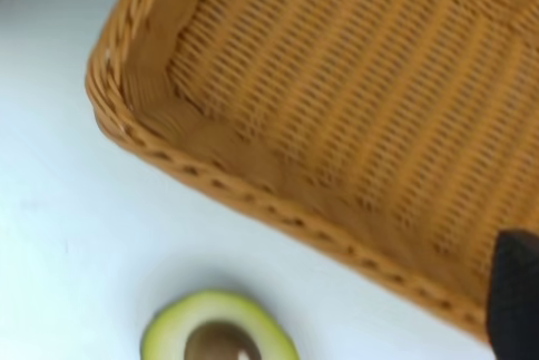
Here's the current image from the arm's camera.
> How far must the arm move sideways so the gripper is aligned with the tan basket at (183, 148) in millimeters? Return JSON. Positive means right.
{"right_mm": -13}
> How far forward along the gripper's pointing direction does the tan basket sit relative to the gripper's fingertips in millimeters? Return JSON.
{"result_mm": 154}
